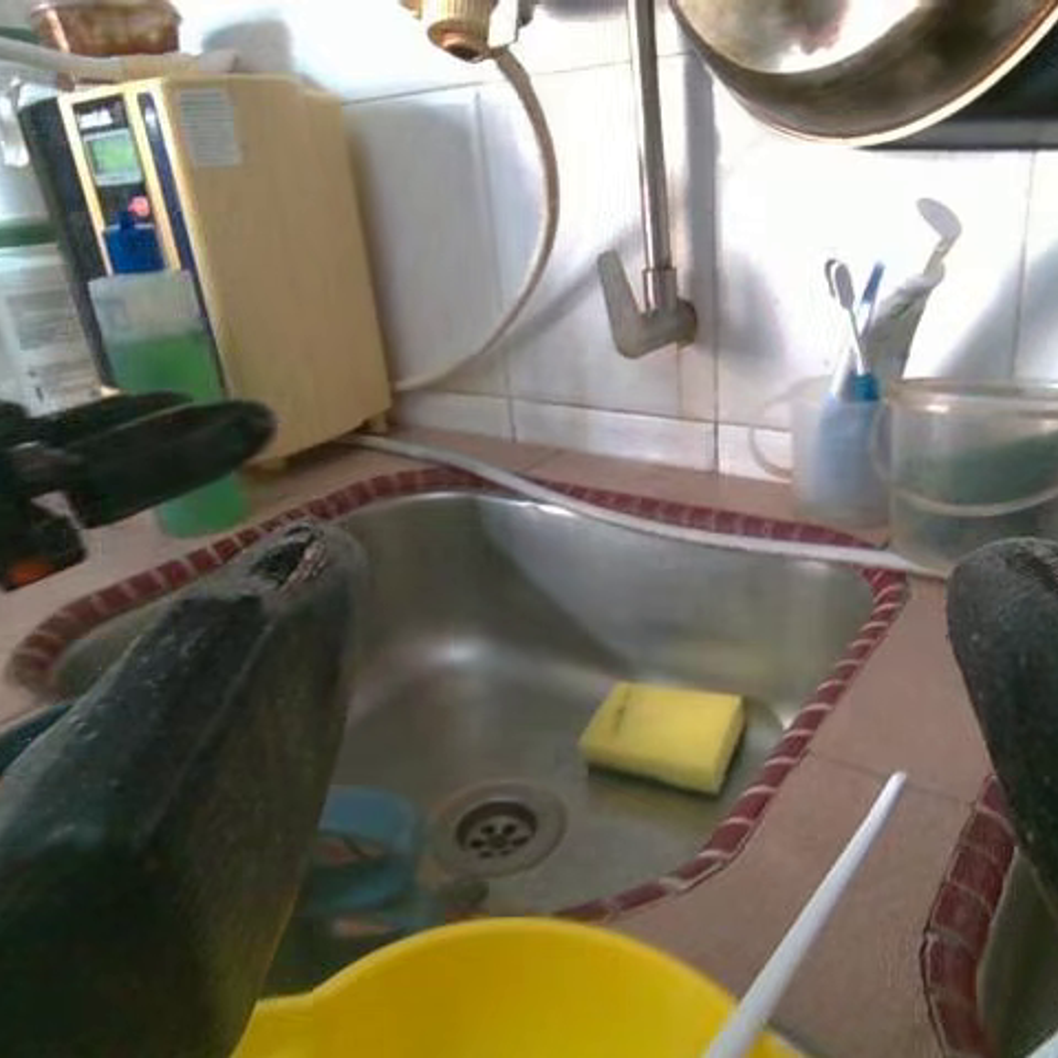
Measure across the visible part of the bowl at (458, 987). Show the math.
Actual span ≈ 8.1 cm
Endpoints: (316, 987), (721, 987)
Span in the image = 721 - 316 = 405 px
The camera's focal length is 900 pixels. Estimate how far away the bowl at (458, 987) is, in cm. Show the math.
Distance = focal length · actual span / span in the image = 900 · 8.1 / 405 = 18.0 cm
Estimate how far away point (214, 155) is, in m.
0.604
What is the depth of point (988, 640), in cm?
9.0
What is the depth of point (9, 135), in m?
0.747
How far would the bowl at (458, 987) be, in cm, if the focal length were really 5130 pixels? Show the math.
Distance = focal length · actual span / span in the image = 5130 · 8.1 / 405 = 102.6 cm
